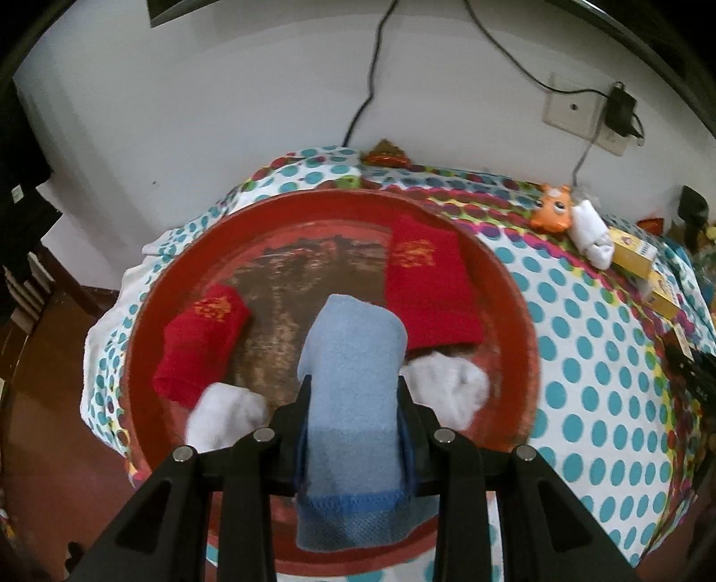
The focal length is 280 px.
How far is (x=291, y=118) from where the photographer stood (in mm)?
334

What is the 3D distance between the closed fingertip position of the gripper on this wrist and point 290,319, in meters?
0.11

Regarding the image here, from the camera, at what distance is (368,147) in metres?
0.36

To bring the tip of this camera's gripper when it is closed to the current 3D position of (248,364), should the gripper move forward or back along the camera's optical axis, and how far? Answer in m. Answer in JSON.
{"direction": "forward", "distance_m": 0.073}

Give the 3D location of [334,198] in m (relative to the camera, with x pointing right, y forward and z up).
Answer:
(-0.019, 0.271, 0.115)

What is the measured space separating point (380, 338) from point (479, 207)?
11.07 inches

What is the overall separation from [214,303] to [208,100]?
14.58 inches

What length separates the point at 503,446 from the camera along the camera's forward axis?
0.13m

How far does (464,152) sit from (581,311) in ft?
0.89

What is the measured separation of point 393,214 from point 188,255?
0.21 metres

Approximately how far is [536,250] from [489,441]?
222mm

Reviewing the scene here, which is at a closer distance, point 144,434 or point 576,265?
point 144,434

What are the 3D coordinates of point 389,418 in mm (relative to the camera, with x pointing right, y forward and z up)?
(12, 83, -35)

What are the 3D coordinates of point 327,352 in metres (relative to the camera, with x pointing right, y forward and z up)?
(-0.010, 0.102, -0.016)

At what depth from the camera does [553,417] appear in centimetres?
16.1

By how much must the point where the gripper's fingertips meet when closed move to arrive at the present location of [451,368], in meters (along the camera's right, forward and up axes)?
(0.061, 0.029, -0.002)

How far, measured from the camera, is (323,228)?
0.937 feet

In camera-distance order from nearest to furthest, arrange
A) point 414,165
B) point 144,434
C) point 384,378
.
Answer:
point 384,378 → point 144,434 → point 414,165

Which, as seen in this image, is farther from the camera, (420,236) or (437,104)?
(437,104)

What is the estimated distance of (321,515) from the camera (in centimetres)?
6.5

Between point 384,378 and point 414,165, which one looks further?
point 414,165

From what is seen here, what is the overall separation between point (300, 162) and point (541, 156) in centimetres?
35.8

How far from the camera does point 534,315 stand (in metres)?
0.21

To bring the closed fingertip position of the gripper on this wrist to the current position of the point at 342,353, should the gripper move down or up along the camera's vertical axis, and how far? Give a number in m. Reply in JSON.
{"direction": "up", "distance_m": 0.019}

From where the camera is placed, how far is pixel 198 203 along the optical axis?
49.2cm

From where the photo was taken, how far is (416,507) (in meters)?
0.07

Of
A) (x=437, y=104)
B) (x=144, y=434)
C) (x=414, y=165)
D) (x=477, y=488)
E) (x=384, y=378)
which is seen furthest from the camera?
(x=414, y=165)
